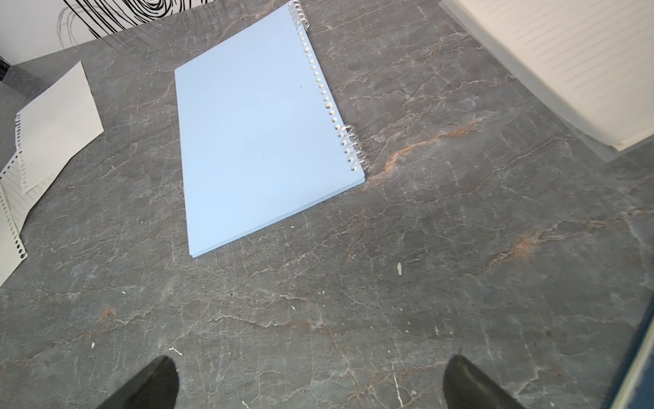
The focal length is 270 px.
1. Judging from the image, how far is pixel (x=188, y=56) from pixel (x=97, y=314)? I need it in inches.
13.0 inches
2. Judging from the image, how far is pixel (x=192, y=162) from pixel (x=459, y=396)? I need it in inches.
12.3 inches
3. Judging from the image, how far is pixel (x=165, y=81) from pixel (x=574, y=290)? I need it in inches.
19.2 inches
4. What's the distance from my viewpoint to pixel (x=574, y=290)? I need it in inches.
7.3 inches
